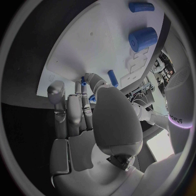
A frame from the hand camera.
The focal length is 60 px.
true distance the small blue peg near column 83, row 81 to the spot at column 122, row 65 (centimeters) ... 12.4
the small blue peg near column 83, row 81 observed depth (centimeters) ... 11.2
the spot at column 96, row 63 z-depth (centimeters) ... 9.8
farther target (the spot at column 104, row 42, the spot at column 124, row 45) ... spot at column 124, row 45
which farther the spot at column 57, row 75 vs the spot at column 122, row 65 ... spot at column 122, row 65
lens-to-spot at column 76, row 68 distance (centimeters) ... 8.9
spatial distance the spot at column 104, row 42 to the spot at column 124, row 45 (centimeters) ... 5.8
